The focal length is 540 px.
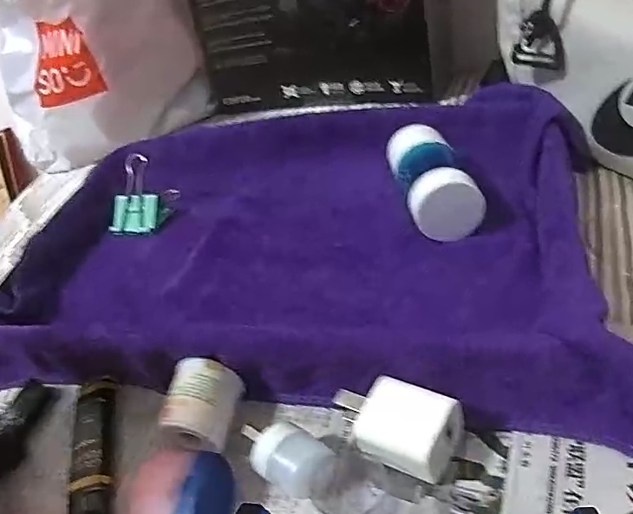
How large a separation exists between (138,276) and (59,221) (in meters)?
0.10

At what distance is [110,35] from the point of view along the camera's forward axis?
0.41 m

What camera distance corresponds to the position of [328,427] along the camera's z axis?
8.00 inches

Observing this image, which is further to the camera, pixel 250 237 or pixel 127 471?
pixel 250 237

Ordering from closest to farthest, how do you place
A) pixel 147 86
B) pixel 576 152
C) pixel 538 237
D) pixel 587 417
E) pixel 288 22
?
pixel 587 417, pixel 538 237, pixel 576 152, pixel 288 22, pixel 147 86

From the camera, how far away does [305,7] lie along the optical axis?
41.6 centimetres

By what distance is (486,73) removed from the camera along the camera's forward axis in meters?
0.44

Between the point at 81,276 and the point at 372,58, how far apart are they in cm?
27.9

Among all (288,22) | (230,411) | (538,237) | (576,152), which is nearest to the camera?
(230,411)

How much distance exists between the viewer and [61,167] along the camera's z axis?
0.53 meters

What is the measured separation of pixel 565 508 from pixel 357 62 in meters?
0.38

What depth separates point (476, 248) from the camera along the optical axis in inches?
10.24

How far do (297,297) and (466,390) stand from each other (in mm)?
109

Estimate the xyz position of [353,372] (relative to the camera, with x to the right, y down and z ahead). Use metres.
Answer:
(0.013, 0.042, 0.191)

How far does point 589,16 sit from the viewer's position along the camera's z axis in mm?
262

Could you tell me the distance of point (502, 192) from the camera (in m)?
0.29

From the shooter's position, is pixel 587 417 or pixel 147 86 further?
pixel 147 86

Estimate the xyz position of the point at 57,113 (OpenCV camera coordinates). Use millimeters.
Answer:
(-253, -149, 466)

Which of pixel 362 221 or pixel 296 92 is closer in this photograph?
pixel 362 221

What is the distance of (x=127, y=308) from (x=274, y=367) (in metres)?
0.13

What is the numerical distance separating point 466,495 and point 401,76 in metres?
0.35

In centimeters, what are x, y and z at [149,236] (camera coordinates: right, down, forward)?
(-11.4, -1.8, 35.4)

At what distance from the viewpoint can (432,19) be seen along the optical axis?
0.40 m
